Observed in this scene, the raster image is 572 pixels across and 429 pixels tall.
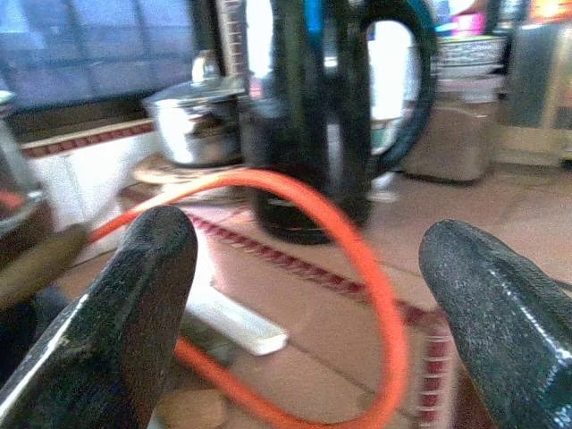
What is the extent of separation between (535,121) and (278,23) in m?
0.40

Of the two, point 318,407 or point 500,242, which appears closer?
point 500,242

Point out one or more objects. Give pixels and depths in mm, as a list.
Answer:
- white strip (236, 318): 438 mm

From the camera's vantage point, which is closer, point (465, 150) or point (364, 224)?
point (364, 224)

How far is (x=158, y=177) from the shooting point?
21.22 inches

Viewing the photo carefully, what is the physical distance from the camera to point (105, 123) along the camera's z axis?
621 mm

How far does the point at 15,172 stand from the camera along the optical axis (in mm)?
259

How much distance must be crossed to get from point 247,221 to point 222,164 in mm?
122

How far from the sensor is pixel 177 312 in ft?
0.28

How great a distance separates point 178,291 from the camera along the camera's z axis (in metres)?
0.09

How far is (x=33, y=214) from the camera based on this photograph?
0.27 metres

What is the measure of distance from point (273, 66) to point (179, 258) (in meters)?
0.30

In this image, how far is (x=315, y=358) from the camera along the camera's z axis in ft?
1.28

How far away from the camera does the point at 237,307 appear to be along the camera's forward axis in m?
0.46

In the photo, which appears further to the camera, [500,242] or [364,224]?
[364,224]

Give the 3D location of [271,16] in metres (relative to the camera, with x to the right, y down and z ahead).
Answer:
(-0.019, -0.183, 0.329)

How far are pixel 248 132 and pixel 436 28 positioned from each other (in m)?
0.21

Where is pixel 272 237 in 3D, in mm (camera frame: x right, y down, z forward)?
(-23, 27, 430)
